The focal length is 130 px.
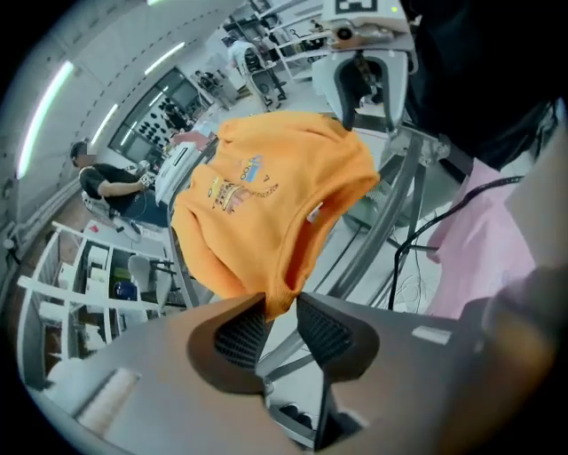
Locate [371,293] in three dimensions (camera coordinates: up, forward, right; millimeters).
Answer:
(-447, 747, 589)

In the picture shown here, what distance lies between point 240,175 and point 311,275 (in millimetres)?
899

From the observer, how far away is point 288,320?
0.905m

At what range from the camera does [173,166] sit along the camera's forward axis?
36.88 inches

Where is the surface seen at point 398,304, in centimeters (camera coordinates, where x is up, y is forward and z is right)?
(-50.8, 64.4, 75.3)

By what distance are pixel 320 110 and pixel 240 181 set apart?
7.154 feet

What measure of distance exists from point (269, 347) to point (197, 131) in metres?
3.311

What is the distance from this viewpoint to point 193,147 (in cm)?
90.0

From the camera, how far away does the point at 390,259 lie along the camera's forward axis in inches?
30.06

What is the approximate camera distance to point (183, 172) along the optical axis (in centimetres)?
93.8

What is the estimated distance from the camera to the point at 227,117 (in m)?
3.020

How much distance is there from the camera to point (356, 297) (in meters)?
0.780

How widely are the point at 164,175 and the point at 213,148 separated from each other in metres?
0.985

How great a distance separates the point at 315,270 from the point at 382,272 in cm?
47.1

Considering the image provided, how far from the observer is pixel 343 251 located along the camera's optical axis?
917 millimetres

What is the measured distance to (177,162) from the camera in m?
0.915

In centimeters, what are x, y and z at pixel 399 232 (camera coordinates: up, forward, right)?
(-3.9, 81.2, 86.7)

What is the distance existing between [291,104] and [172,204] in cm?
267.8
